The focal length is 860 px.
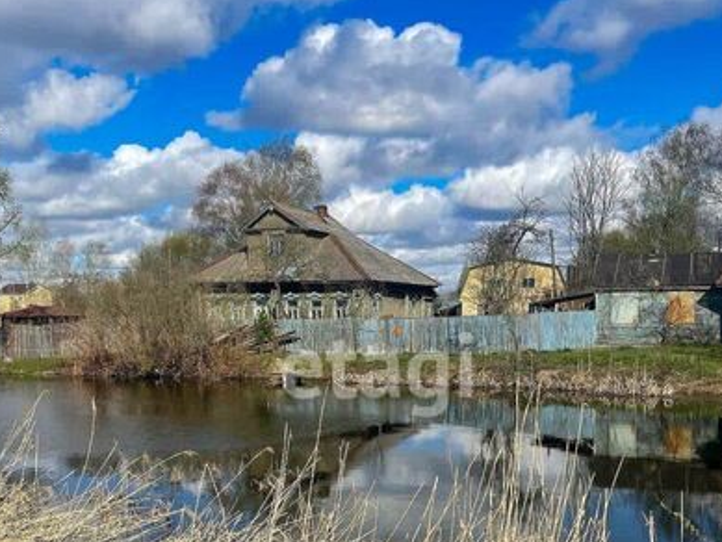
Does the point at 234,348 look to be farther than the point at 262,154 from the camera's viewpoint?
No

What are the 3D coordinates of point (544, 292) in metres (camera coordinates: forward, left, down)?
(53.18, -11.35, 1.32)

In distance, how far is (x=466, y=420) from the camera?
66.7 feet

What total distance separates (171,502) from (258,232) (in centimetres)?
3092

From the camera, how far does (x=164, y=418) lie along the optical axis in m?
20.6

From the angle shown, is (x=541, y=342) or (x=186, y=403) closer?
(x=186, y=403)

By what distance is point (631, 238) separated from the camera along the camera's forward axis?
55.0 metres

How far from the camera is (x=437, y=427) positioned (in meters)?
19.2

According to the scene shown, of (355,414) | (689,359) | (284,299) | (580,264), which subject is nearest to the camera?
(355,414)

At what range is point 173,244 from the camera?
198ft

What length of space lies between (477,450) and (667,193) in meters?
40.7

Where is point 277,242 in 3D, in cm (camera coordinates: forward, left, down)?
(3995, 385, -133)

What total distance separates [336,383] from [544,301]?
2134 cm

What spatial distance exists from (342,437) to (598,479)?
6130 mm

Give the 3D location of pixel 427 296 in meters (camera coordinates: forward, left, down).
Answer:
(50.08, -3.88, 1.45)

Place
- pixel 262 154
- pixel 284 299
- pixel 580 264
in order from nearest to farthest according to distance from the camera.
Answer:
pixel 284 299, pixel 580 264, pixel 262 154

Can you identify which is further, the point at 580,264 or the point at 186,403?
the point at 580,264

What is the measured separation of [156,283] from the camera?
30.8 meters

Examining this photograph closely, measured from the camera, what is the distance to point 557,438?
711 inches

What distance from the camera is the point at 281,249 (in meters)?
39.6

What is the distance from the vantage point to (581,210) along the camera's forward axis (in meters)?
52.6

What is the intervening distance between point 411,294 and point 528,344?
16.8 meters

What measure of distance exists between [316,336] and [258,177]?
94.3 feet
